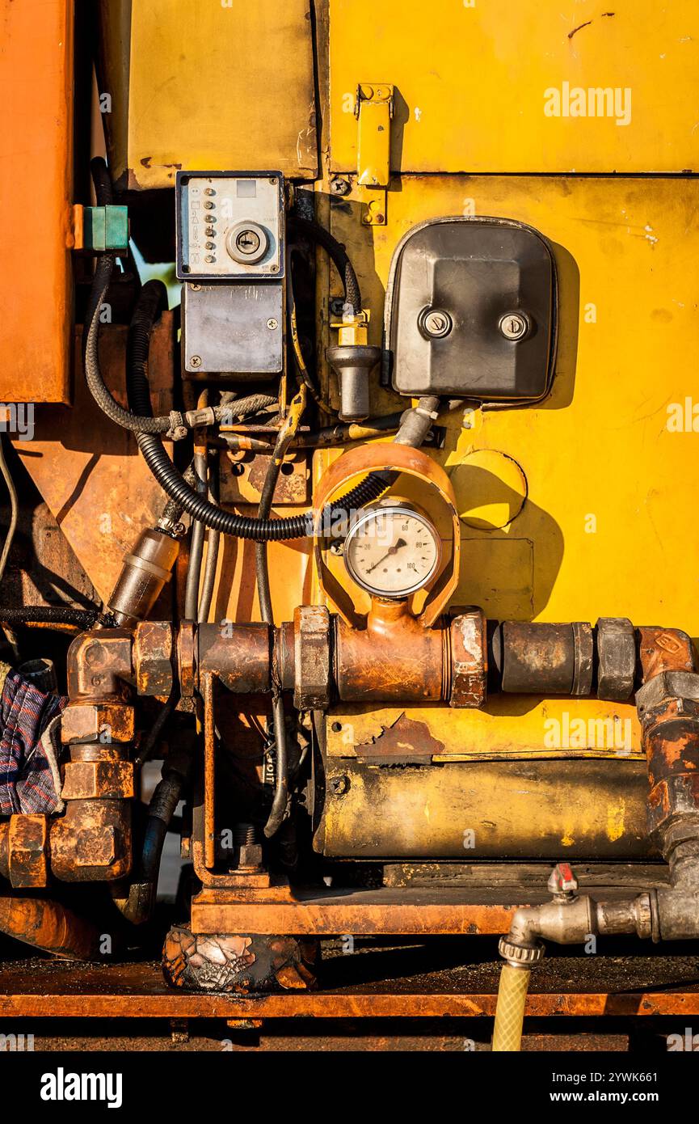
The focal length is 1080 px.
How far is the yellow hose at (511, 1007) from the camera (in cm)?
237.3
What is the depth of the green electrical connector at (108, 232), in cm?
291.4
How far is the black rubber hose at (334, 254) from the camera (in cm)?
294.5
